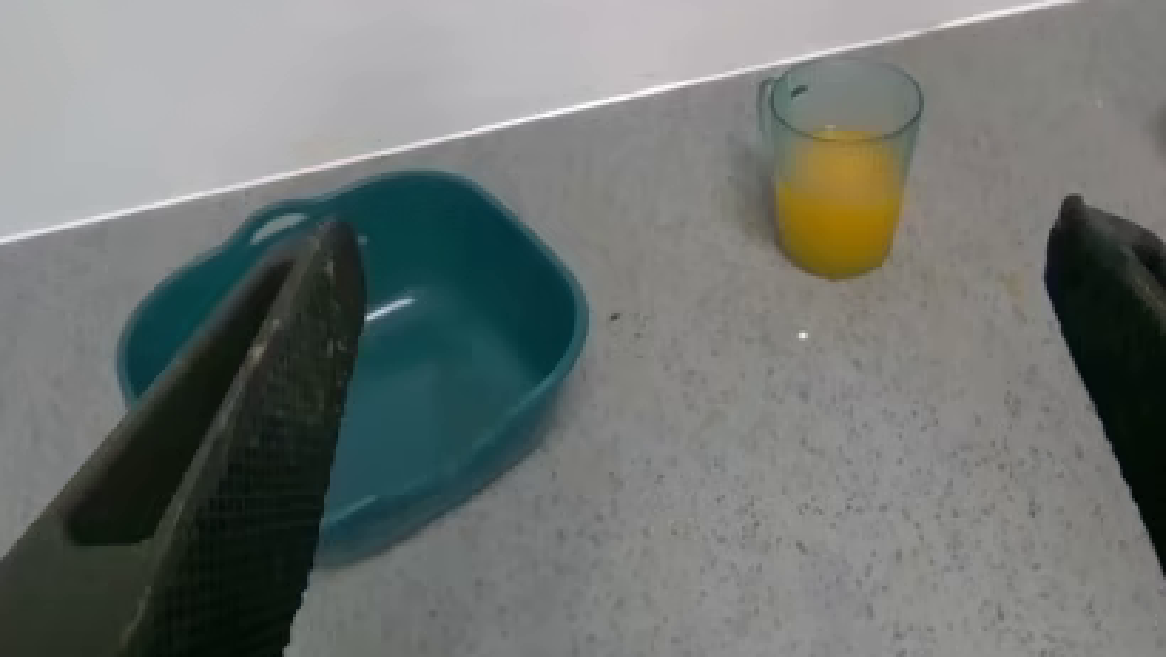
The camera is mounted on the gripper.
Tapping the cup on its left edge sends it which way, away from the centre or toward the centre of the image? away from the centre
When adding a border on one side to centre the cup, which side is left without a border, left or right? left
